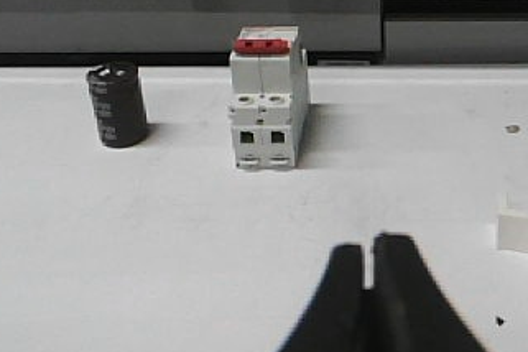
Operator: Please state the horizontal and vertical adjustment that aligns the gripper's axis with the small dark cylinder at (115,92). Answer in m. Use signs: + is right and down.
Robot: [-0.154, 0.106]
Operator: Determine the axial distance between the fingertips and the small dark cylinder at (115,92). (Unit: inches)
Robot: 13.9
